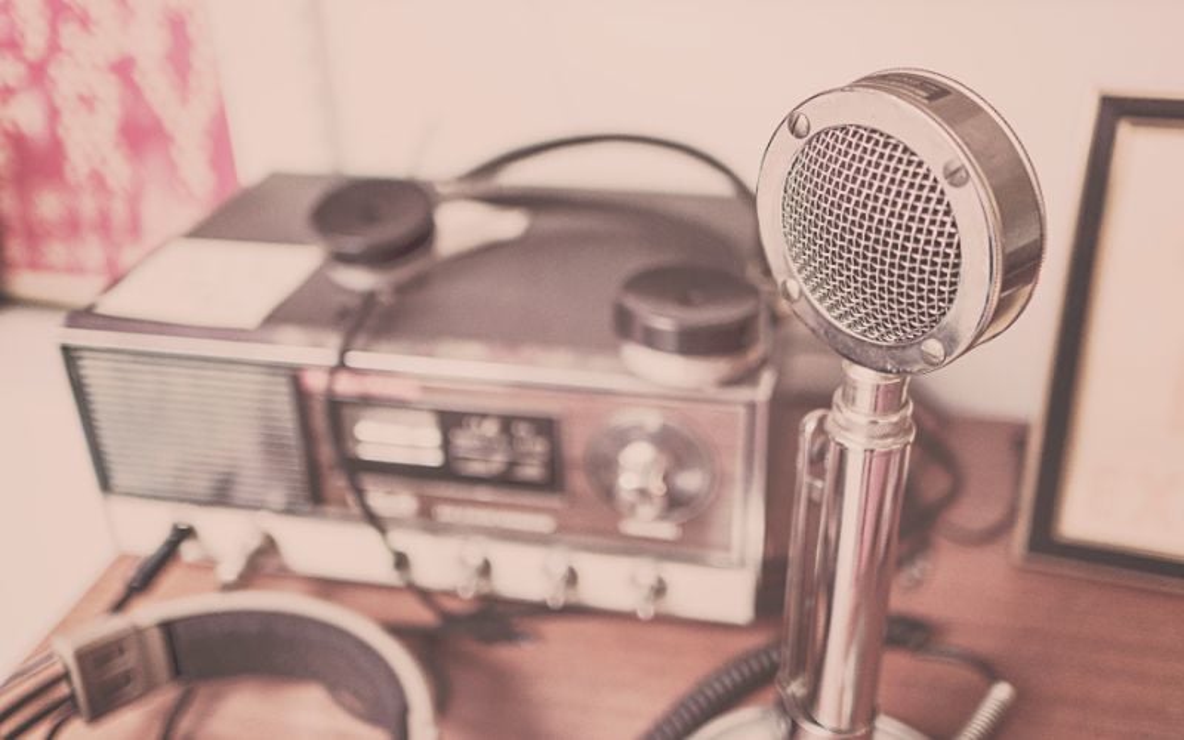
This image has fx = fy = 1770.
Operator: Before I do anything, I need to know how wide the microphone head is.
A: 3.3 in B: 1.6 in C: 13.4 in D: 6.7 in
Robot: A
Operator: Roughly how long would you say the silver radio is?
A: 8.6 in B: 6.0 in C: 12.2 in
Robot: C
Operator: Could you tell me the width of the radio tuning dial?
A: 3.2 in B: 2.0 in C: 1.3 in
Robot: B
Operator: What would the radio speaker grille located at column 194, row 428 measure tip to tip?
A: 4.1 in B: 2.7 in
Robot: A
